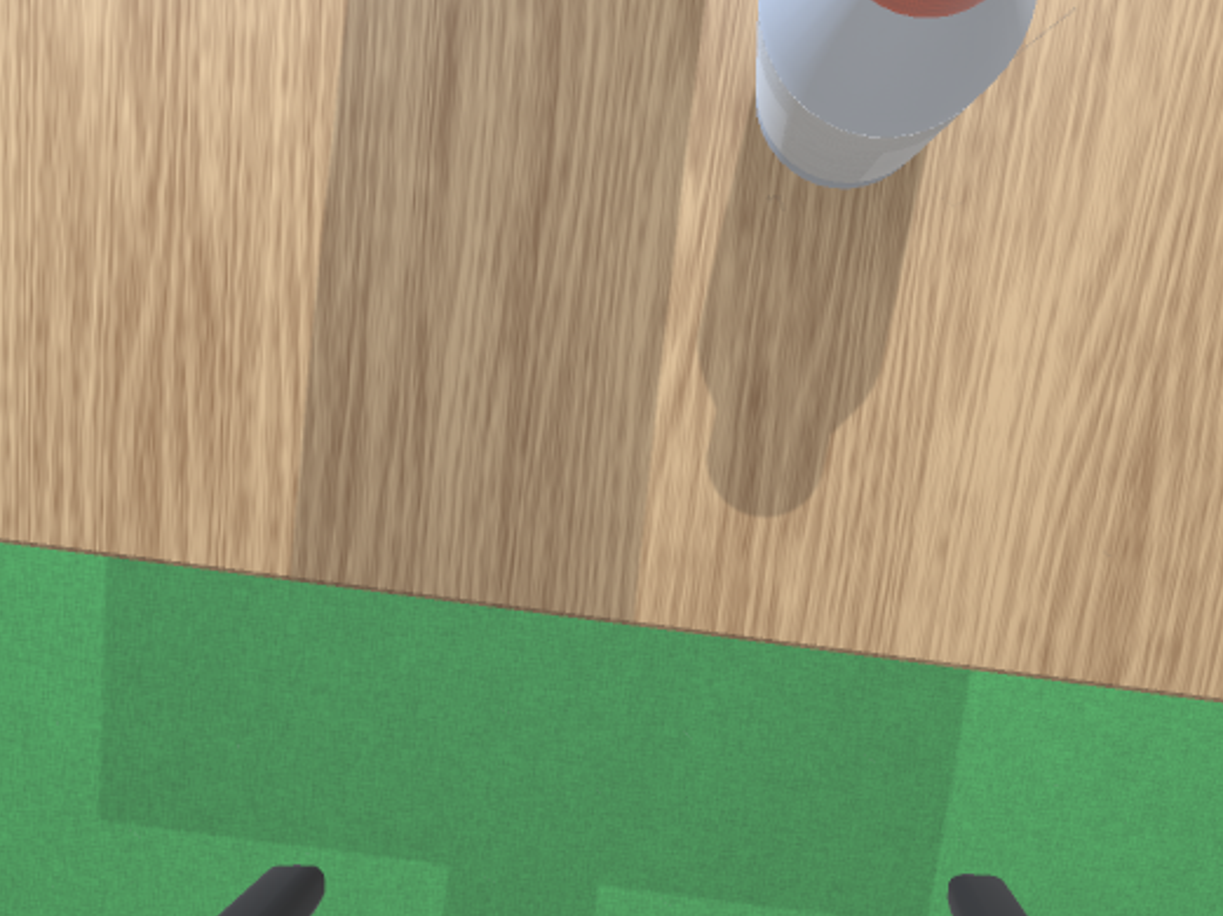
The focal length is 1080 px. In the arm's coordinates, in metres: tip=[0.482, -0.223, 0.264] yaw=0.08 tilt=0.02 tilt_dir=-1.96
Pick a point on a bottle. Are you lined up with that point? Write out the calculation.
Bottle: pixel (881, 45)
Spot straight below the gripper: (701, 547)
Gap right in the picture ~ 0.033 m
Gap up in the picture ~ 0.110 m
Picture right, in the arm's axes = (cos(yaw), sin(yaw)) = (cos(0.08), sin(0.08)) = (0.997, 0.080)
Picture up, in the arm's axes = (-sin(yaw), cos(yaw)) = (-0.080, 0.997)
Move = gap right * picture right + gap up * picture up = 0.033 * (0.997, 0.080) + 0.110 * (-0.080, 0.997) = (0.024, 0.112) m
New position = tip + move = (0.482, -0.223) + (0.024, 0.112) = (0.506, -0.111) m
Length of the move = sqrt(0.024**2 + 0.112**2) = 0.115 m
Lined up (within 0.02 m)? 0.115 >= 0.02, so no
